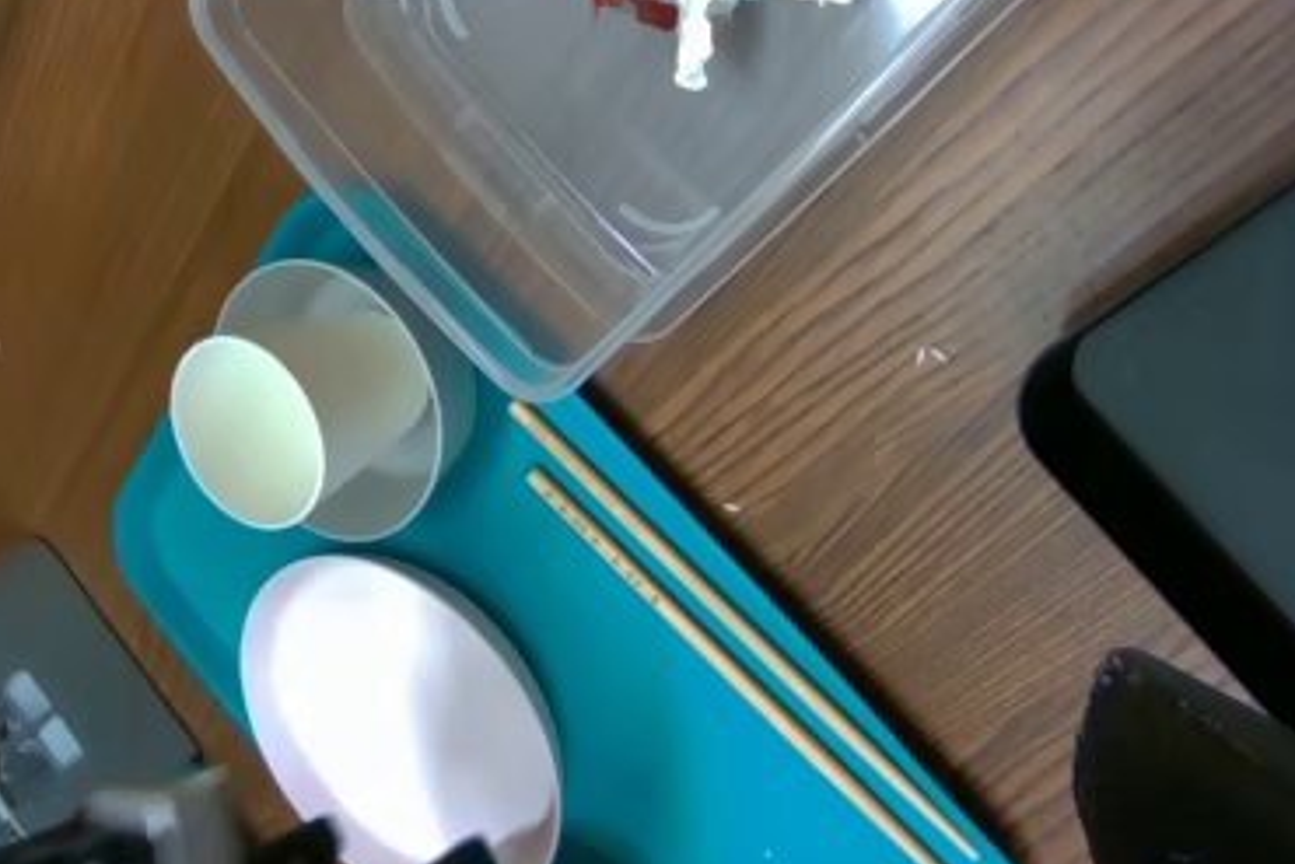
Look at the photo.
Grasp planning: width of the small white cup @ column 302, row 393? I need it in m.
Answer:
Around 0.064 m.
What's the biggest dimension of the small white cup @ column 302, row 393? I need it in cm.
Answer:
Around 10.4 cm.
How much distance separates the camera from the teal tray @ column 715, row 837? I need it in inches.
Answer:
Around 18.6 in.
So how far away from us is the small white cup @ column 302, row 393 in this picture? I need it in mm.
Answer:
Around 410 mm.
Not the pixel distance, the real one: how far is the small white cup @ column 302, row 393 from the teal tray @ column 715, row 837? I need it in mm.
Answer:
Around 257 mm.
